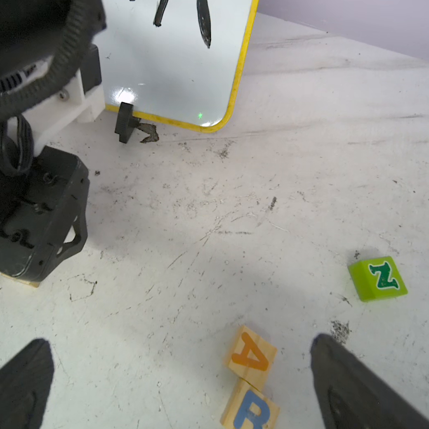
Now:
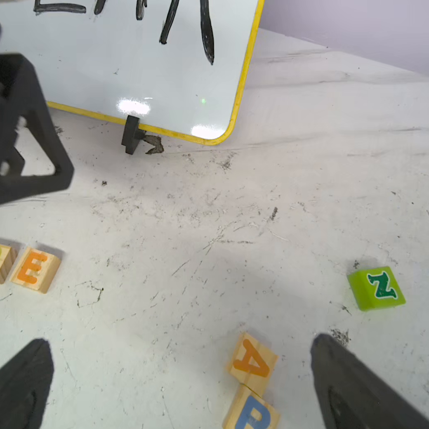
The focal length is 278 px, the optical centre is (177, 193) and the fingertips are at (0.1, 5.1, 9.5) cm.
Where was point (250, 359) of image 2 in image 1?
[248, 352]
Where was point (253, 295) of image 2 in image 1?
[252, 287]
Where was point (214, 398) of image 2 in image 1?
[212, 393]
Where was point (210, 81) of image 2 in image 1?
[207, 66]
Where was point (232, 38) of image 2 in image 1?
[230, 20]
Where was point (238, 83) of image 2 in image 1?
[236, 67]
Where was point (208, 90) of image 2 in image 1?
[205, 75]
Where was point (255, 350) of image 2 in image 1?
[254, 344]
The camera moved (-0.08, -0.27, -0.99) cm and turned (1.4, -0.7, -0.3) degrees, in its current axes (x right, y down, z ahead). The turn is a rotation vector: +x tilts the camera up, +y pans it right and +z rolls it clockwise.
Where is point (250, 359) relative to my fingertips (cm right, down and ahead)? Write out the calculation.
Same point in image 1: (248, 352)
Lens distortion: small
Corrected for the turn = (248, 352) rotated by (-1.4, 0.7, 0.3) degrees = (252, 362)
Parallax in y = 362 - 359 = 3 px, too small to triangulate
Depth by eye ≈ 21.1 cm
Right of the camera ≈ 5.5 cm
Down from the camera ≈ 11.7 cm
From the fingertips = (right, down, depth) - fingertips = (5.5, 11.7, 21.1) - (0.1, 5.1, 9.5) = (5.4, 6.6, 11.6) cm
Would closing now pinch that exact spot? no
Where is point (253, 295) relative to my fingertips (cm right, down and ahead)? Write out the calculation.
Same point in image 1: (252, 287)
Lens distortion: small
Corrected for the turn = (252, 287) rotated by (-1.4, 0.7, 0.3) degrees = (256, 295)
Parallax in x = 256 - 253 = 3 px, too small to triangulate
Depth by eye ≈ 24.8 cm
Right of the camera ≈ 6.8 cm
Down from the camera ≈ 8.5 cm
From the fingertips = (right, down, depth) - fingertips = (6.8, 8.5, 24.8) - (0.1, 5.1, 9.5) = (6.7, 3.4, 15.3) cm
Would closing now pinch that exact spot? no
